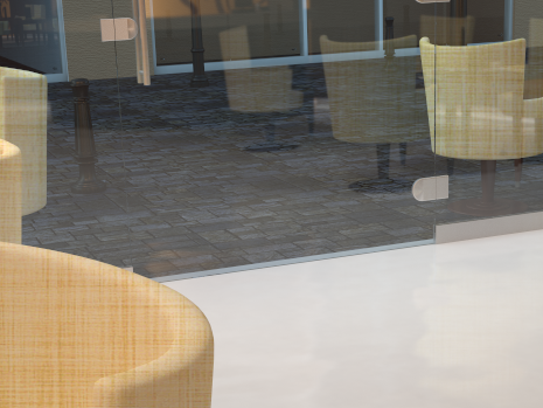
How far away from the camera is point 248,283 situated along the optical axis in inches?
193

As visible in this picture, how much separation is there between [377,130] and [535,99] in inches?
36.8

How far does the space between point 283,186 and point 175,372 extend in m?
4.08

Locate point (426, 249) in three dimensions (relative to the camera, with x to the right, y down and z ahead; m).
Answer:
(0.80, 0.24, 5.39)

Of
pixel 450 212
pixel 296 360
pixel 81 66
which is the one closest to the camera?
pixel 296 360

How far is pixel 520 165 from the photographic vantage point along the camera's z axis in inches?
221

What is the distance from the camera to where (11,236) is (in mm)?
2640

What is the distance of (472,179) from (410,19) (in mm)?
919

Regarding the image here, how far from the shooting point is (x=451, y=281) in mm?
4817

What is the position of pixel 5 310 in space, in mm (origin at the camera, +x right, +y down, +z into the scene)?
(-407, 162, 1566)

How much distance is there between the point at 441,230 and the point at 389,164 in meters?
0.49

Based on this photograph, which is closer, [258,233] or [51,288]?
[51,288]

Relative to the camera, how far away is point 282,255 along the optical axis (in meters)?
5.18

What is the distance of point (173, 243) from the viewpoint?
4954 mm

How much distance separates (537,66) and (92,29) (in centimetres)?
237

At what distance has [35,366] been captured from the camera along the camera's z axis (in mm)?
1561

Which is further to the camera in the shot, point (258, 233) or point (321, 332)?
point (258, 233)

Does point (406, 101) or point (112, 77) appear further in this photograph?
point (406, 101)

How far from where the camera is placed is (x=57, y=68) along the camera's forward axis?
4.60 m

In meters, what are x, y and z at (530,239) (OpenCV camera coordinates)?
(1.37, 0.19, 5.53)

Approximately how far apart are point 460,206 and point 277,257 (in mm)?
1060

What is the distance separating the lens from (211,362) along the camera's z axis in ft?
3.85

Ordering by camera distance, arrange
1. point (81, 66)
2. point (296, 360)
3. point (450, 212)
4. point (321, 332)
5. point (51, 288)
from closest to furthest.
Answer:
point (51, 288)
point (296, 360)
point (321, 332)
point (81, 66)
point (450, 212)
